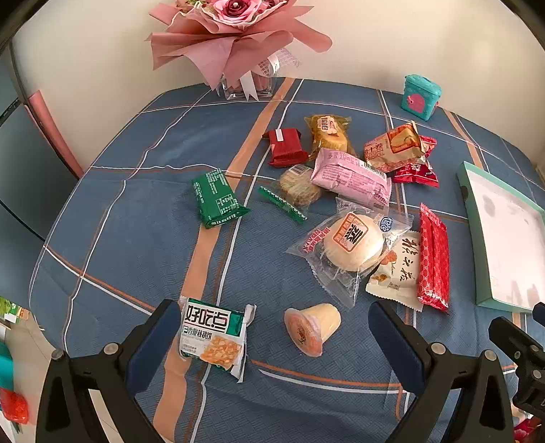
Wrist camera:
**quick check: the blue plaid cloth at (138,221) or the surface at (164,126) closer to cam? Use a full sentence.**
Looking at the blue plaid cloth at (138,221) and the surface at (164,126), the camera sits closer to the blue plaid cloth at (138,221).

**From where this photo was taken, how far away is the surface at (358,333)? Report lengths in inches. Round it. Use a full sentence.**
The distance from the camera to the surface at (358,333) is 7 inches.

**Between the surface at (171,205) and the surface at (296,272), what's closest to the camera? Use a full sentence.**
In the comparison between the surface at (171,205) and the surface at (296,272), the closer to the camera is the surface at (296,272).

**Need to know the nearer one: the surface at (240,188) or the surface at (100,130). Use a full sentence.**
The nearer to the camera, of the surface at (240,188) and the surface at (100,130), is the surface at (240,188).

